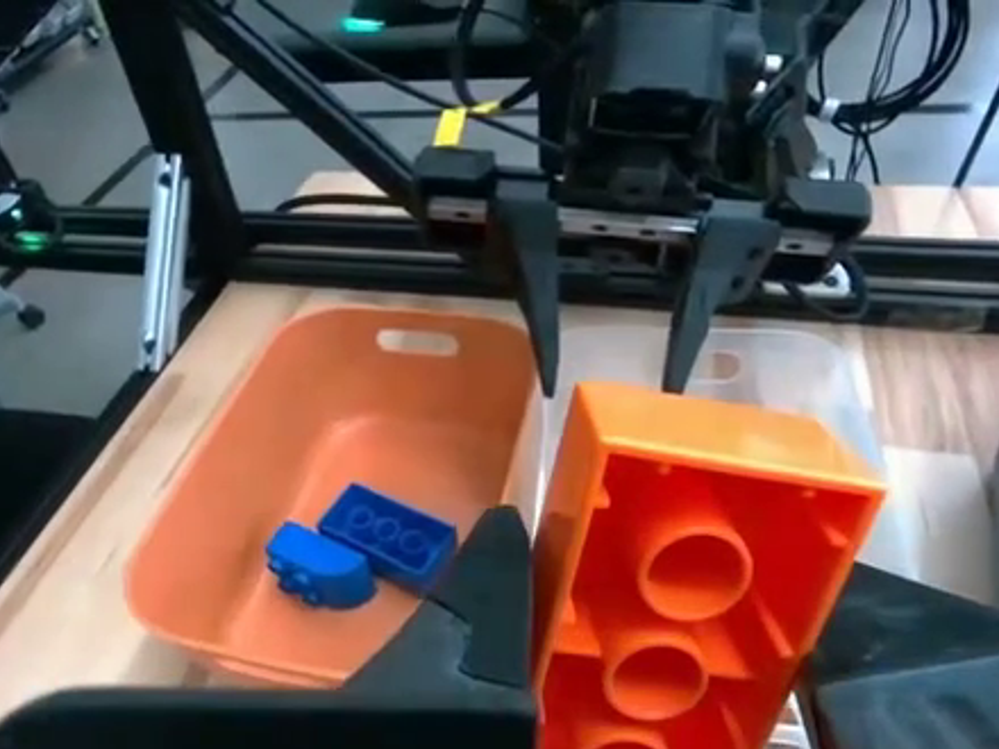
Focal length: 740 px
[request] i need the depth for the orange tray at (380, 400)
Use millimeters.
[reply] 445 mm
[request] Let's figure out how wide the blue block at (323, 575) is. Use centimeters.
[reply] 3.1 cm
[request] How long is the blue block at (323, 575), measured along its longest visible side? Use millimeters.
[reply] 56 mm
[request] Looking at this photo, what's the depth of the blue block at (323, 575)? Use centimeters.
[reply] 34.4 cm
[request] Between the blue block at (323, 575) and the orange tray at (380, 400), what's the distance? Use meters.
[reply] 0.132 m
